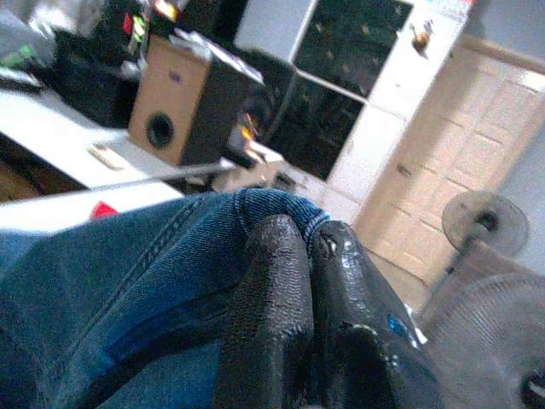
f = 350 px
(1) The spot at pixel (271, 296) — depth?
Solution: I'd estimate 6.4 cm.
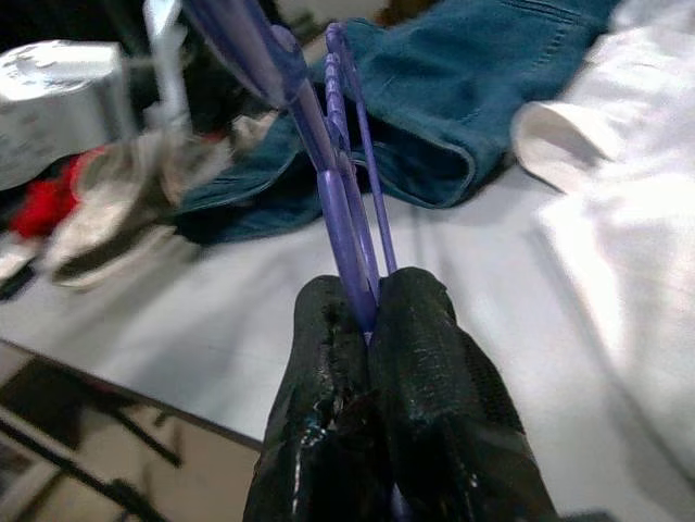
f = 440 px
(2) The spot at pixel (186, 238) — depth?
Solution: I'd estimate 39.4 cm.
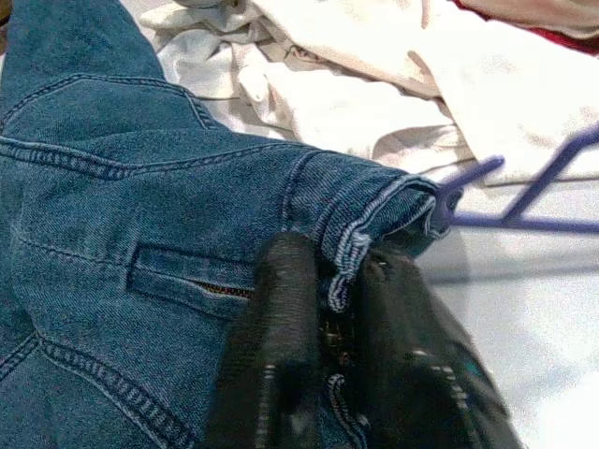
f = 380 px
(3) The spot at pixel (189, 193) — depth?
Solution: I'd estimate 12.9 cm.
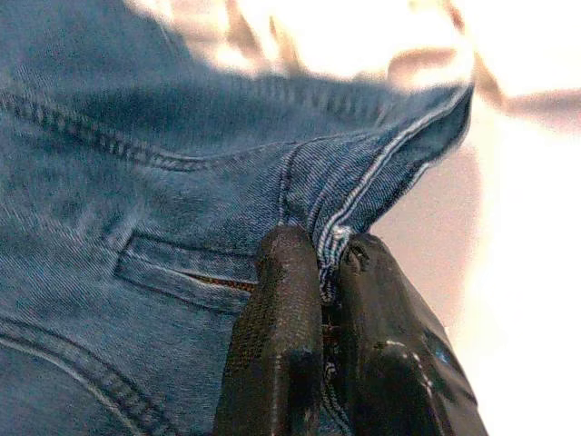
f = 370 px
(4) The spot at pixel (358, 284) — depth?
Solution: I'd estimate 7.0 cm.
